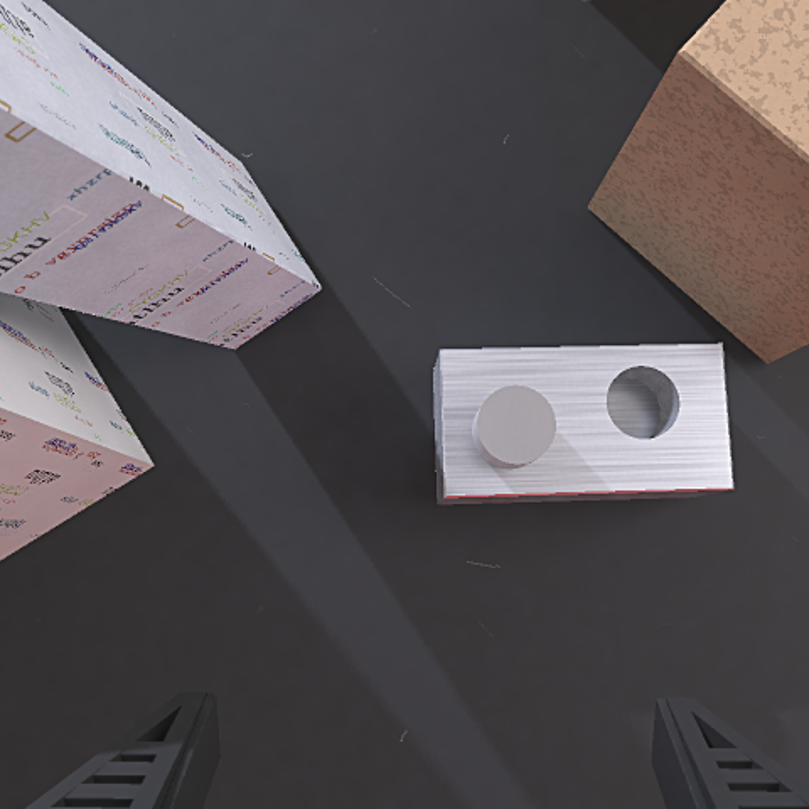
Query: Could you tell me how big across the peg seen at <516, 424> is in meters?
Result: roughly 0.017 m
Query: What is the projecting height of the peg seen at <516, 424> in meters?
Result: roughly 0.013 m
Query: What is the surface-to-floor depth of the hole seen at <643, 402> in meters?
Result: roughly 0.016 m
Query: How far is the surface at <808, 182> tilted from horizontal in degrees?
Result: roughly 90°
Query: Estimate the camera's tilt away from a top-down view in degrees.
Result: roughly 9°
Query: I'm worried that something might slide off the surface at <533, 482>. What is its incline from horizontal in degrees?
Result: roughly 0°
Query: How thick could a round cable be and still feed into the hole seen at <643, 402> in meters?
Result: roughly 0.017 m
